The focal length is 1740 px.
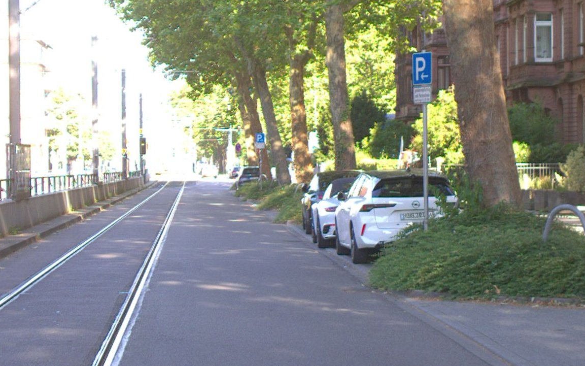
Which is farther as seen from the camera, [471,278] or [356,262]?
[356,262]

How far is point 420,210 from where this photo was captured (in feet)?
85.5

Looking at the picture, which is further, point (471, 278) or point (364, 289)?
point (364, 289)

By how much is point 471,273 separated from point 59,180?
2619 centimetres

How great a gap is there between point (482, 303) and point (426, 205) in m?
7.32

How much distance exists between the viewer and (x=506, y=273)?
1931 cm

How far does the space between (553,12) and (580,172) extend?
22.4m

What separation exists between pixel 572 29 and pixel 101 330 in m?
62.3

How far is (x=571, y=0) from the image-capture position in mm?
75698

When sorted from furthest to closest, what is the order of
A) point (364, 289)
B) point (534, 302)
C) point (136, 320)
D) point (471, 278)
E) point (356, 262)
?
point (356, 262), point (364, 289), point (471, 278), point (534, 302), point (136, 320)

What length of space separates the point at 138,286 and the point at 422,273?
3442 mm

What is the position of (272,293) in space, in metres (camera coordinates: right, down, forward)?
(-0.23, 1.28, 20.37)

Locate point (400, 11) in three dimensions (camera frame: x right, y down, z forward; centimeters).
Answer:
(359, -567, 5809)

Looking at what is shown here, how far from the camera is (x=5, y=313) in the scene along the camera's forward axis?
17.4 metres

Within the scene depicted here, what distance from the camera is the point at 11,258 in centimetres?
2741

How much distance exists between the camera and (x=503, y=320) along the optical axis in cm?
1697

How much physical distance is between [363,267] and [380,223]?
0.85 meters

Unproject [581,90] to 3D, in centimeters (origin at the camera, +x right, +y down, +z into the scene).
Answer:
(1216, -389, 7384)

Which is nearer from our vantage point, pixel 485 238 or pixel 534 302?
pixel 534 302

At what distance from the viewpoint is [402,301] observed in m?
19.5

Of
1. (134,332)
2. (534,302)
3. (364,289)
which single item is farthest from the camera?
(364,289)

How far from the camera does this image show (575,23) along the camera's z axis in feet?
248

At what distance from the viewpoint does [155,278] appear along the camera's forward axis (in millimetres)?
22906
